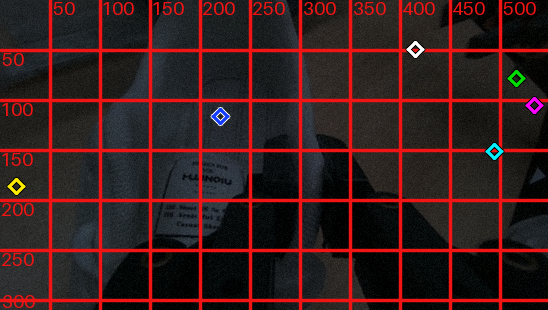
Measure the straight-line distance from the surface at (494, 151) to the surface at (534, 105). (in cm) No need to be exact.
I get 20 cm.
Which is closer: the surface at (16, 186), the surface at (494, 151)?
The surface at (16, 186) sits closer.
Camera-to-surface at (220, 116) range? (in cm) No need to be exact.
16 cm from the camera.
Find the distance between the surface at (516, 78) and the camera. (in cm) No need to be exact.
49 cm.
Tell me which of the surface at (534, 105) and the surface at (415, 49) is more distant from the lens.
I think the surface at (534, 105).
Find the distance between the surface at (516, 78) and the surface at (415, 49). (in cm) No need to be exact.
Straight line: 24 cm.
